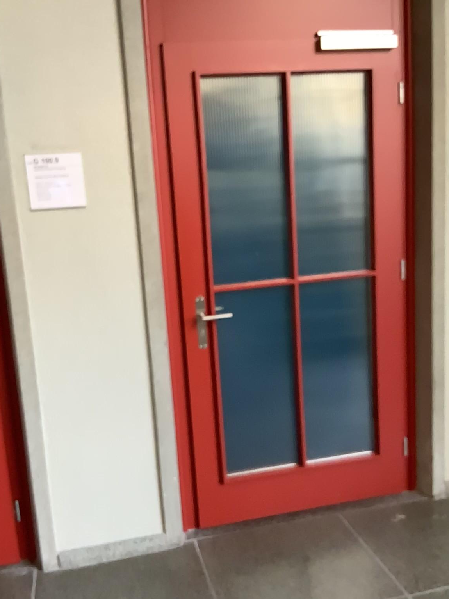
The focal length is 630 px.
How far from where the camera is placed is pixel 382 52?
274 centimetres

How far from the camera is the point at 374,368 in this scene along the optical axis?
2.98 metres

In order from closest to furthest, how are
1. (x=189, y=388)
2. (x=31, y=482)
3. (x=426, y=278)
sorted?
(x=31, y=482) < (x=189, y=388) < (x=426, y=278)

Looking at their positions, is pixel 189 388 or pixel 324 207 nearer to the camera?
pixel 189 388

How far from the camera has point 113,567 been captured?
8.59ft

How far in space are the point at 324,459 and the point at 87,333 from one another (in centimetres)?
130

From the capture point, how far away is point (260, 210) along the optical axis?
276cm

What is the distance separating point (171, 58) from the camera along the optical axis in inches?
101

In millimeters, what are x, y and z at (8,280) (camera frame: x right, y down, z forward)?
(-848, -73, 2461)

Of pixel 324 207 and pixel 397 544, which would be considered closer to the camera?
pixel 397 544

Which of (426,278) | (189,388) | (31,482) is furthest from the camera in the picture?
(426,278)

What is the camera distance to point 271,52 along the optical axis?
265 centimetres

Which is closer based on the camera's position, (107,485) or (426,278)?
(107,485)

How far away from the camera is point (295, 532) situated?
9.22ft

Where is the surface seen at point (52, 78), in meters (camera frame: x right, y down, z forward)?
(-0.65, -0.84, 2.39)

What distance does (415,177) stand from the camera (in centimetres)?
289

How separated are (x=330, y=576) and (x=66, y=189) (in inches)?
72.2

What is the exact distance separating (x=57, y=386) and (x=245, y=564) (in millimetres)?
1064

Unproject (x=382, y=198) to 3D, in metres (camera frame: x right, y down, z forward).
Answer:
(0.73, -0.46, 2.92)

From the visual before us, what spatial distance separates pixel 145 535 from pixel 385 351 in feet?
4.51

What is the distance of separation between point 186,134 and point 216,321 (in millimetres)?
796

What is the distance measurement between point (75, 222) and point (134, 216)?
23cm

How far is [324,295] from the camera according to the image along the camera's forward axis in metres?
3.08
